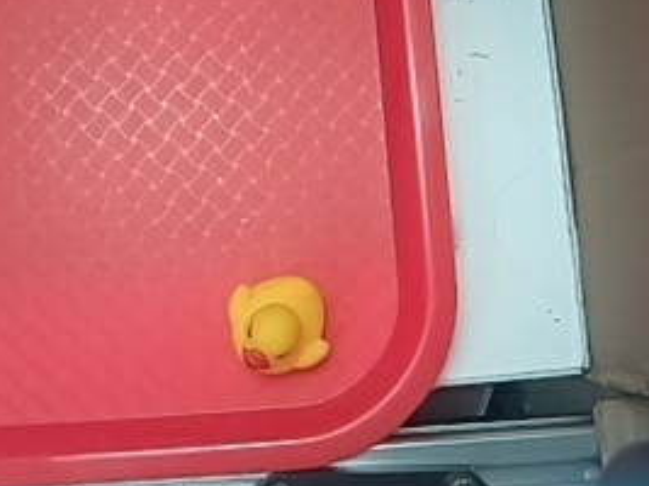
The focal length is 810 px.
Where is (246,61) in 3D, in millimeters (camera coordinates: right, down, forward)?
(-28, -66, 291)

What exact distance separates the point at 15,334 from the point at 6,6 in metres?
0.121

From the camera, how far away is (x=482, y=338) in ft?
0.980

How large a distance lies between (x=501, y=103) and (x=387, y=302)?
0.085 m

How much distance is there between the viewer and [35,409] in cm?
28.1

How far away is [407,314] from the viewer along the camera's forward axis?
291 millimetres

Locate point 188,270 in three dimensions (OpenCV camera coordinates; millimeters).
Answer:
(-49, 10, 287)

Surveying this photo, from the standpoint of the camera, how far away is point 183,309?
0.287 m

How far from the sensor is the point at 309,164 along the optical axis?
0.960ft

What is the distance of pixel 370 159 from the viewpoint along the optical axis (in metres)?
0.295

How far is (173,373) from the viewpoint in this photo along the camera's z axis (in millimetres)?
286

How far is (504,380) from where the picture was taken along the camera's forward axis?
29.9cm

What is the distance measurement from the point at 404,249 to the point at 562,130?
7.5 centimetres

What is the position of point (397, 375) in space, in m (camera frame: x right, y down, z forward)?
(0.026, 0.046, 0.285)

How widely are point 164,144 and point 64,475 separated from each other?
12.2 centimetres

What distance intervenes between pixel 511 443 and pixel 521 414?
0.011 m

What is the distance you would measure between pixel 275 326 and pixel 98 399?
0.070 metres

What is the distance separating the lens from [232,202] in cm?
29.0
